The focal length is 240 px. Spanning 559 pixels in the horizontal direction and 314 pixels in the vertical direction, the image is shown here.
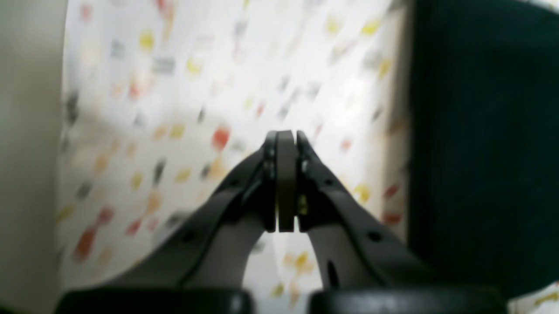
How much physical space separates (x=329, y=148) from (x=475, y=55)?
11.2cm

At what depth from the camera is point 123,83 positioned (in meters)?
0.163

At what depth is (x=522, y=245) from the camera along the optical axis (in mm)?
150

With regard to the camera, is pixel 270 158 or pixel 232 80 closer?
pixel 270 158

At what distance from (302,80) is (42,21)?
18.9cm

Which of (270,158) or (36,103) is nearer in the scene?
(270,158)

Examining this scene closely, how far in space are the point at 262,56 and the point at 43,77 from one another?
0.156m

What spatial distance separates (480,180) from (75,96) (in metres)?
0.277

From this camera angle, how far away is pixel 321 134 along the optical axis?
0.164 m

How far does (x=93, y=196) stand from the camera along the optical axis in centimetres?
16.0

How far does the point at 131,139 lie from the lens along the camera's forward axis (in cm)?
16.4

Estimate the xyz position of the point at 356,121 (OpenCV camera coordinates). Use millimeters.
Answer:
(50, -26, 164)

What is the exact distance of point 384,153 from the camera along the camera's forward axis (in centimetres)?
16.3

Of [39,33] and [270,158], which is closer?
[270,158]

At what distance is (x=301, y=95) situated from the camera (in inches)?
6.48

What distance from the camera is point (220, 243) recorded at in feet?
0.222

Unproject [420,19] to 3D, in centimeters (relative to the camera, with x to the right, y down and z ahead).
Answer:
(9.3, -9.5, 16.0)

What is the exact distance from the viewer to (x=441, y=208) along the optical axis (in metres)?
0.156

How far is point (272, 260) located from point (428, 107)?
0.485 ft

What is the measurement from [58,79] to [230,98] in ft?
0.398

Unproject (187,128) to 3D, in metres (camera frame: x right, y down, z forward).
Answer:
(-0.068, -0.022, 0.166)
